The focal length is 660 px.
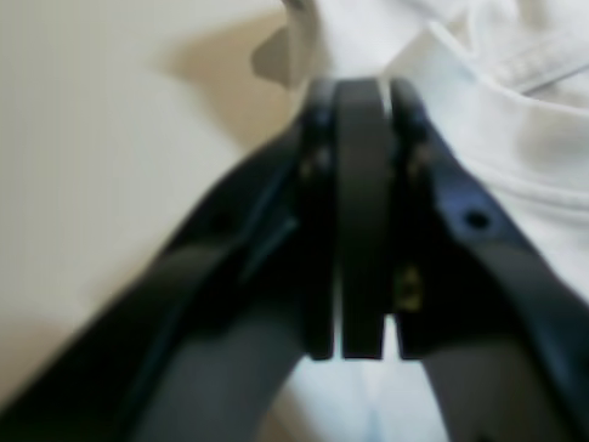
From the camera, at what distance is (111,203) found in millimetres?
200

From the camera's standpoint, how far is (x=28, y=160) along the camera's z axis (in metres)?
0.21

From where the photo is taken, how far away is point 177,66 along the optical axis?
209 mm

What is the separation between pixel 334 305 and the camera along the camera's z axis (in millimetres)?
104

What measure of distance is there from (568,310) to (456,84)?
0.302ft

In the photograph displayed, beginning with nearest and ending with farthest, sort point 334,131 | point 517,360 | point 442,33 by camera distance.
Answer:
point 517,360 < point 334,131 < point 442,33

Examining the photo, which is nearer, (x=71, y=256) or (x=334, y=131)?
(x=334, y=131)

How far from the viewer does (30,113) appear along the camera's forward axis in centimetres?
21.2

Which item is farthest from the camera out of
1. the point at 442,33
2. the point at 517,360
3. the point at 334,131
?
the point at 442,33

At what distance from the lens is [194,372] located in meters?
0.07

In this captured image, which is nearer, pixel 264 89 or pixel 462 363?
pixel 462 363

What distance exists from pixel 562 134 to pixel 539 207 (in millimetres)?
18

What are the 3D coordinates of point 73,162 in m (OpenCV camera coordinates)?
(-0.066, -0.018, 0.206)

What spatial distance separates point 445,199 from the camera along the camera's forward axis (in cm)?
8.8

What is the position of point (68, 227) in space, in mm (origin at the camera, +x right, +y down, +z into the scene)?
(-65, 1, 200)

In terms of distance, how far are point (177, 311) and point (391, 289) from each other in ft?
0.12

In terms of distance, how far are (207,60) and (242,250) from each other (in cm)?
13.7

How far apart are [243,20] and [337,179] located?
0.416 ft

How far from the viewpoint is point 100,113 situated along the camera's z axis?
208 millimetres

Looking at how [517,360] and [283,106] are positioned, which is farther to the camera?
[283,106]

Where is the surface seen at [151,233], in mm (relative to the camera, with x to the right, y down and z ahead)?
(-40, 3, 195)

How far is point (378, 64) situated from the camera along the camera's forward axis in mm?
157
